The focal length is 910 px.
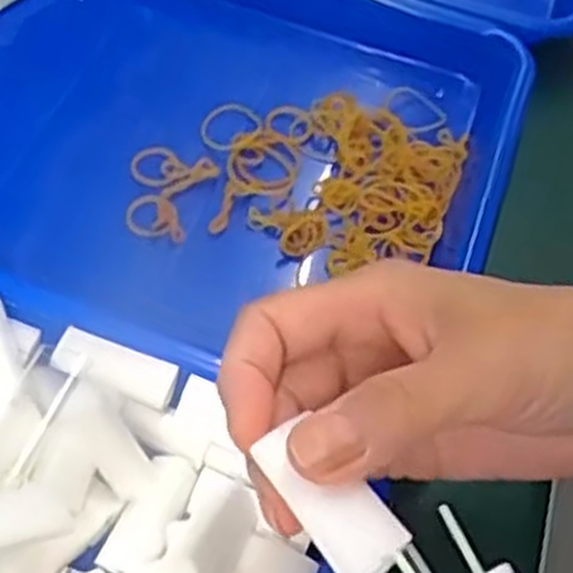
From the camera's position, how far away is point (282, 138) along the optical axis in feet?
1.428

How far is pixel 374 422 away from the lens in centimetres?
23.8

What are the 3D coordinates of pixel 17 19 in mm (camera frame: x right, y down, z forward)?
(-145, -143, 477)

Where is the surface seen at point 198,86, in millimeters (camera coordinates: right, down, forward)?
(-48, -110, 494)

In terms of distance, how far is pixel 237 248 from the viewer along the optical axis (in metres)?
0.403

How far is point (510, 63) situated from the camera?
46.7 centimetres

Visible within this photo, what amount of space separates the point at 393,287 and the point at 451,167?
17.9 centimetres

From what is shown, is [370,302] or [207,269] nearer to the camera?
[370,302]

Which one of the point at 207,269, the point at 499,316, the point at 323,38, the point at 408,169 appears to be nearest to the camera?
the point at 499,316

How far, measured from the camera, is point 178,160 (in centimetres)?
42.0

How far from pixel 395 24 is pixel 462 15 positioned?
0.034 metres

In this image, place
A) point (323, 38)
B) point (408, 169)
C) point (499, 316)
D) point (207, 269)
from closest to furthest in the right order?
point (499, 316)
point (207, 269)
point (408, 169)
point (323, 38)

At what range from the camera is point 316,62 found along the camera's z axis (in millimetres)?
490

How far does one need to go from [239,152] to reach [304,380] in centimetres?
17.3

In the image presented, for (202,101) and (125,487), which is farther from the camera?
(202,101)

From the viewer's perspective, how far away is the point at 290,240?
1.326ft

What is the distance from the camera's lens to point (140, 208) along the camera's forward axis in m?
0.405

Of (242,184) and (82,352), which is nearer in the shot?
(82,352)

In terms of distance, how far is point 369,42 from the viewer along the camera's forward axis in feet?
1.586

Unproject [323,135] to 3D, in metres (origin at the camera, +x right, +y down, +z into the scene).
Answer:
(0.018, -0.073, 0.442)

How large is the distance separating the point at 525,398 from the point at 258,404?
0.238 feet

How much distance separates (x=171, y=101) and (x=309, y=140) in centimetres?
7.8

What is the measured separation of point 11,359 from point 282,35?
0.816 ft
